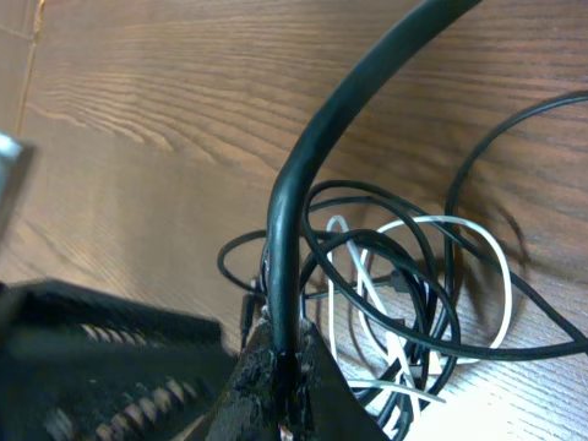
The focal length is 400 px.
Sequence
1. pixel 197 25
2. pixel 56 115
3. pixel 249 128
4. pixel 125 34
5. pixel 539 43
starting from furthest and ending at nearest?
pixel 56 115 → pixel 125 34 → pixel 197 25 → pixel 249 128 → pixel 539 43

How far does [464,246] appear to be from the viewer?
0.770 ft

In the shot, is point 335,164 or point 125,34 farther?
point 125,34

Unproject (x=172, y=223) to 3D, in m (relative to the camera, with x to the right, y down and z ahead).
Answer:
(-0.128, 0.003, 0.414)

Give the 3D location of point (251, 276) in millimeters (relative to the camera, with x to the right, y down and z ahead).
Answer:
(-36, 47, 339)

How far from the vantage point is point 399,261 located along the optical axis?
0.745 feet

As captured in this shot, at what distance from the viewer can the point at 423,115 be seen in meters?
0.26

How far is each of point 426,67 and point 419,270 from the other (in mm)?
133

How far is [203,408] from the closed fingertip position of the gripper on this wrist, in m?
0.06

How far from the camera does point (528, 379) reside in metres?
0.21

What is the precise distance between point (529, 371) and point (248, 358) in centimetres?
19.5

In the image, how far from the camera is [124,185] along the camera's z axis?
18.87 inches

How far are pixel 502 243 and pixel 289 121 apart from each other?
18.3cm

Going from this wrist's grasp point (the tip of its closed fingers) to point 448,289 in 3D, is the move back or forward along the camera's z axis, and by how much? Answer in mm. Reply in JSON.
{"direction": "forward", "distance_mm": 144}

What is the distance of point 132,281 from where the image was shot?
452 mm

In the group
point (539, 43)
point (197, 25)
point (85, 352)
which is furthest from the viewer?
point (197, 25)

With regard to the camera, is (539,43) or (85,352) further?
(539,43)

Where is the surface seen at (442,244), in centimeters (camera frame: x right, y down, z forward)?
(9.0, 1.5, 24.5)

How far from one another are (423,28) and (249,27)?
331mm

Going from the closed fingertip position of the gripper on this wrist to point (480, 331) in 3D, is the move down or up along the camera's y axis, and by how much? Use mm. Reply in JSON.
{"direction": "down", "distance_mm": 29}

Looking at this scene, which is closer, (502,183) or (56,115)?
(502,183)

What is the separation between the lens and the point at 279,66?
1.109ft

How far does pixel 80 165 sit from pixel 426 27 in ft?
1.93

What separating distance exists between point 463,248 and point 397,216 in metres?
0.05

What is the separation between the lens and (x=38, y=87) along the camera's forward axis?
685 mm

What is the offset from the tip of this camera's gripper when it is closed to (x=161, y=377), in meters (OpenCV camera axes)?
(-0.039, 0.017, 0.033)

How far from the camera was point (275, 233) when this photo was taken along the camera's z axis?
0.258ft
